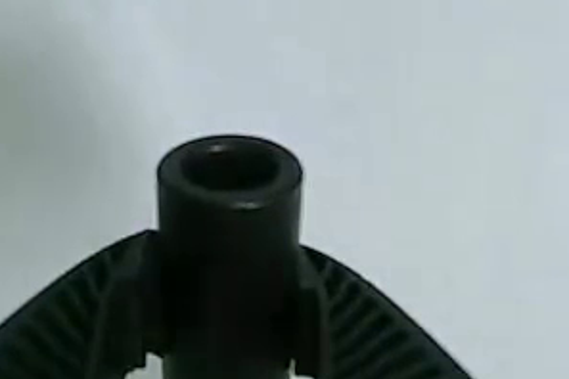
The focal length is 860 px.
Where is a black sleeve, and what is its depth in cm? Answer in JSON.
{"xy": [228, 268], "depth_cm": 11.9}
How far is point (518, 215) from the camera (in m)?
0.186
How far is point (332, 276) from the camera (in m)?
0.126
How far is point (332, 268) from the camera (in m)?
0.128
